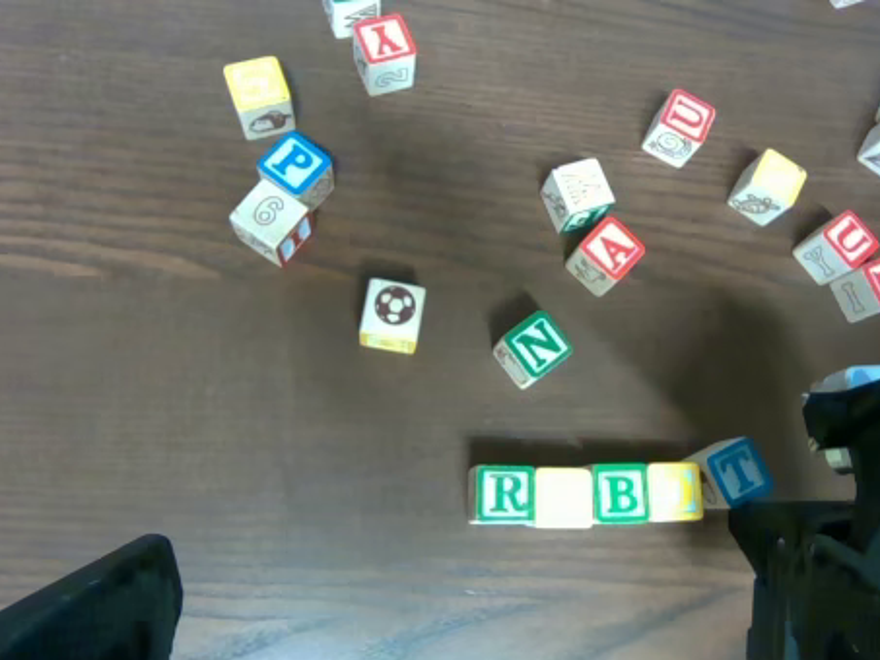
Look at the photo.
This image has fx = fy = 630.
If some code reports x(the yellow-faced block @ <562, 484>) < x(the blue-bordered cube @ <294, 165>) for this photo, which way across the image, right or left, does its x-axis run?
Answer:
left
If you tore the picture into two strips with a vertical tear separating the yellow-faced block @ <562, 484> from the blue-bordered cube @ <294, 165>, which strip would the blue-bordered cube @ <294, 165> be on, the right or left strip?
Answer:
left
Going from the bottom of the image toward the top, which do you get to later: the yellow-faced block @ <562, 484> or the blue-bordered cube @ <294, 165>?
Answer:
the blue-bordered cube
